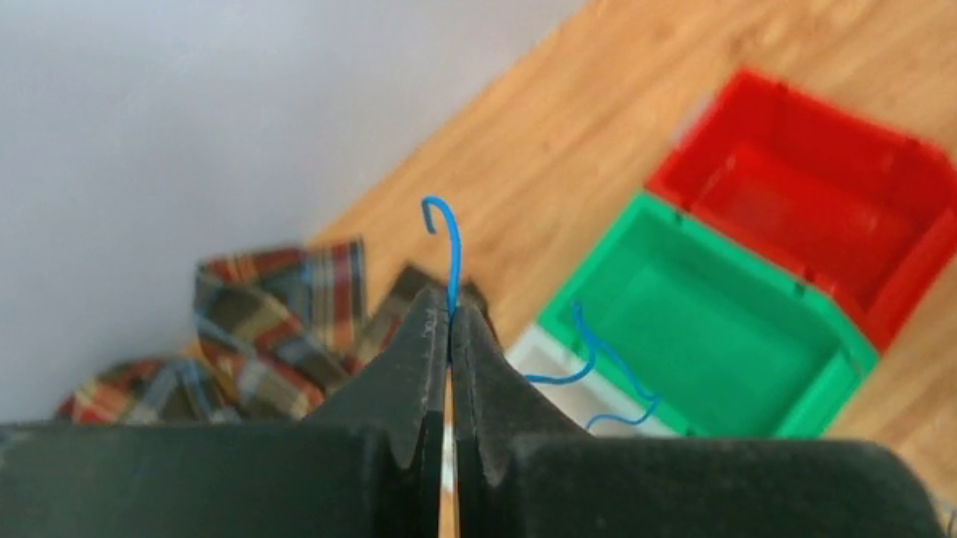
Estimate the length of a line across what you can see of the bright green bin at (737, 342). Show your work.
Physical span ≈ 18.0 cm
Edges: (598, 245), (827, 424)
Span in pixels = √((827 - 598)² + (424 - 245)²) = 291 px
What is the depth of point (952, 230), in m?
0.44
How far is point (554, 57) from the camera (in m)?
0.66
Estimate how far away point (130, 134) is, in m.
0.50
